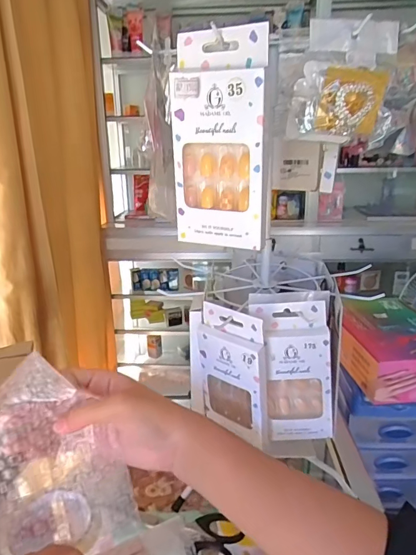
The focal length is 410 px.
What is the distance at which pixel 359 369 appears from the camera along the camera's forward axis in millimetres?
600

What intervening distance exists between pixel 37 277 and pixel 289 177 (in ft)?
3.35

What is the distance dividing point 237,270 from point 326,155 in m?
0.17

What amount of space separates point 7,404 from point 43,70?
121.0 cm

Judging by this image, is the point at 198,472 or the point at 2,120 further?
the point at 2,120

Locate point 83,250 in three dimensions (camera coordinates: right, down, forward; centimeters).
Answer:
(-47.5, -10.1, 157.5)

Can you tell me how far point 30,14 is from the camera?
1.13 metres

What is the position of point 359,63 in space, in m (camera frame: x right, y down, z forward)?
(0.100, -0.141, 0.273)

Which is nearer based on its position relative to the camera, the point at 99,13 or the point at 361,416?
the point at 361,416

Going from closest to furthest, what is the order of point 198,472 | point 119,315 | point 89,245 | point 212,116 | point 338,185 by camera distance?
point 212,116
point 198,472
point 89,245
point 338,185
point 119,315

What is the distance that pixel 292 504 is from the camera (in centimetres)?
31.2

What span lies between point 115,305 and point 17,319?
1.03 m

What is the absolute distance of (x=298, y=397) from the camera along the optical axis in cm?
39.3

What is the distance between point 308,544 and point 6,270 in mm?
1080

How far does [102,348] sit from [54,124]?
91.4 cm

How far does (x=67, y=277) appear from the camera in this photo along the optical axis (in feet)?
4.96

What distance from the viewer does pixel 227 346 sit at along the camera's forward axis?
0.37 metres

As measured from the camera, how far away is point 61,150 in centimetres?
134.9

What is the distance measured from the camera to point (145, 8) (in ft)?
5.79

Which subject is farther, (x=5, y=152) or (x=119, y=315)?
(x=119, y=315)

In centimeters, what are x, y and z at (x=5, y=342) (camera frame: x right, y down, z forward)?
(-59.8, 19.3, 122.1)

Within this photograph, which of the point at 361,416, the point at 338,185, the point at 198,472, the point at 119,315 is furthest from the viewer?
the point at 119,315

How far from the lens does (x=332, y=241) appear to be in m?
1.85
